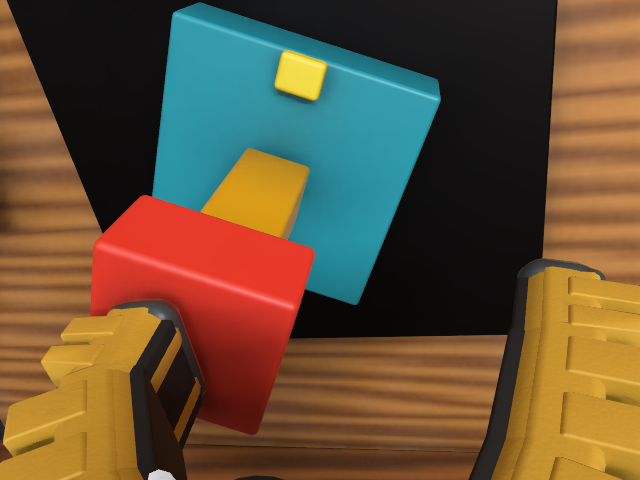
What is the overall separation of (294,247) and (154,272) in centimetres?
3.8

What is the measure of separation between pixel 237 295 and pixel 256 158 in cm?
9.7

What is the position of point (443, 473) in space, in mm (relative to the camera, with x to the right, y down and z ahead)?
(83, 157, 357)

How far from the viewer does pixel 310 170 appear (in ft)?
0.752

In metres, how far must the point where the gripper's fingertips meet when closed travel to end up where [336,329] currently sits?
0.188

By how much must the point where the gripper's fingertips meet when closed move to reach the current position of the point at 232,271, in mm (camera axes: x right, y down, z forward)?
(-27, -18, 3)

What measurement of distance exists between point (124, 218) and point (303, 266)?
1.89 inches

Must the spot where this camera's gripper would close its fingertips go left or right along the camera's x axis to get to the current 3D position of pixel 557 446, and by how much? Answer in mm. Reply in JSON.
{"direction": "right", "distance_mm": 31}

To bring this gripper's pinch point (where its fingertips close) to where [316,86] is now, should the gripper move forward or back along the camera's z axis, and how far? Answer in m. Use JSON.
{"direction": "forward", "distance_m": 0.075}

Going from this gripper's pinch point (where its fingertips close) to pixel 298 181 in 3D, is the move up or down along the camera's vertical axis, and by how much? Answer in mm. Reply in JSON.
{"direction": "up", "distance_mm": 48}

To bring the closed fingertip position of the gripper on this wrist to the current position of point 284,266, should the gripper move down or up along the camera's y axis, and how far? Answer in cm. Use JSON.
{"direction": "up", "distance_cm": 1.8}

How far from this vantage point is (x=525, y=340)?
101 millimetres

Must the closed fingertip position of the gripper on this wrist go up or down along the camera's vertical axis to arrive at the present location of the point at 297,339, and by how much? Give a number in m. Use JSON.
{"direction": "down", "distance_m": 0.039}

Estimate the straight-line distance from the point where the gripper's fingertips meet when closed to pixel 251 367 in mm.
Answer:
27

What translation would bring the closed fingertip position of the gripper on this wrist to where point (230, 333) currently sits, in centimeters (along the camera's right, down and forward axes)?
(-2.8, -0.2, 0.6)

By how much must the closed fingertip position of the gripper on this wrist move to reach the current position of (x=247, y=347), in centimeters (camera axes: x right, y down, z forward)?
(-2.4, 0.2, 0.8)

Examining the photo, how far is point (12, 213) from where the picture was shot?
32.4 cm

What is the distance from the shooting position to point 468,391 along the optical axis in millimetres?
341

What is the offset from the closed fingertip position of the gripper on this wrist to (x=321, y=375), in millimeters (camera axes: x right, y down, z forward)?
(-4, 65, 226)

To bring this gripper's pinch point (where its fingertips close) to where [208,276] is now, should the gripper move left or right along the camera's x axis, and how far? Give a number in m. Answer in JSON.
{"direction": "left", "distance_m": 0.032}
